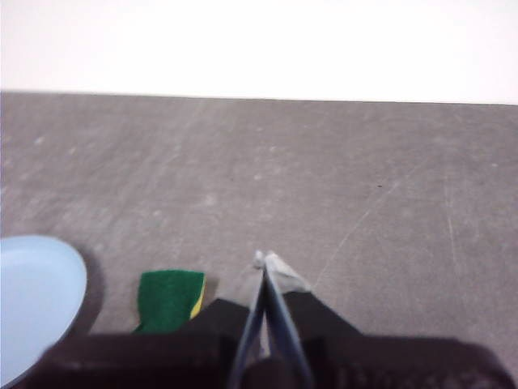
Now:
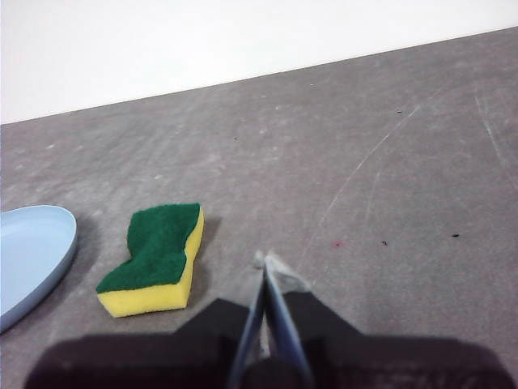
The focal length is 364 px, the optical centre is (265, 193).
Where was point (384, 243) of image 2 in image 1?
hidden
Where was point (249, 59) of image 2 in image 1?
[248, 81]
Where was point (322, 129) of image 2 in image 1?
[312, 189]
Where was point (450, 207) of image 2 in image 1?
[410, 310]
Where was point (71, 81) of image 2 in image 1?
[62, 64]
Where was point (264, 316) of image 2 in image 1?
on the gripper
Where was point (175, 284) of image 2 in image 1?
hidden
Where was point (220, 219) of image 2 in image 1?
[218, 280]
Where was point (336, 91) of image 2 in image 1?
[327, 143]
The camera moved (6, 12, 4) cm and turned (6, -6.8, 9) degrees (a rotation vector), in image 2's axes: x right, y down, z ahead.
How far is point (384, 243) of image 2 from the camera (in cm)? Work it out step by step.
Match in image 1: hidden, so can't triangulate
Estimated depth ≈ 29.4 cm
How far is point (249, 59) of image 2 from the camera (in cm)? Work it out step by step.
Match in image 1: (248, 81)
Lens distortion: small
Without the rotation = (248, 81) rotated by (-6, 6.8, -9) degrees = (277, 122)
Disparity in y = 122 - 59 = 63 px
Pixels from centre = 122 - 193 = -71 px
Depth = (focal length * move down - pixels from centre * move ahead) / disparity = (364 * 12 - (-71) * 4) / 63 = (4368 - (-284)) / 63 = 4652 / 63 = 73.8 cm
